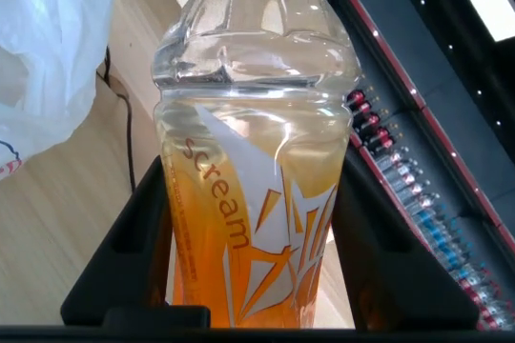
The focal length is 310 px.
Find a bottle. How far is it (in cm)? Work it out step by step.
Position in the image: (385, 161)
Edges: (377, 166), (408, 150)
Size in the image = sqrt((408 - 377)**2 + (166 - 150)**2) = 35 px
Physical size ~ 19.0 cm
Depth = focal length * physical size / size in the image = 310 * 19.0 / 35 = 168.3 cm
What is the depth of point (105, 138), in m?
0.349
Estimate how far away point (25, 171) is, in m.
0.231
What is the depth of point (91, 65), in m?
0.207
